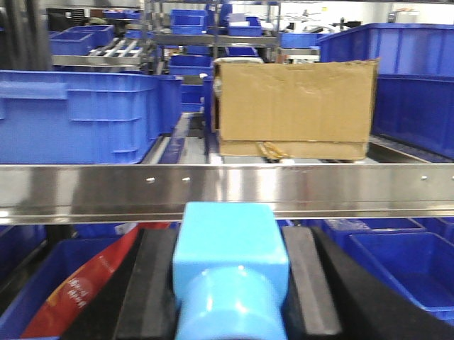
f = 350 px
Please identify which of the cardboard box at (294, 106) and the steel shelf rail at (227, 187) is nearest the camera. steel shelf rail
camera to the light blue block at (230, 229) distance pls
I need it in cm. 9.9
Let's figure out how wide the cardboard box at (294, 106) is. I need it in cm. 18.7
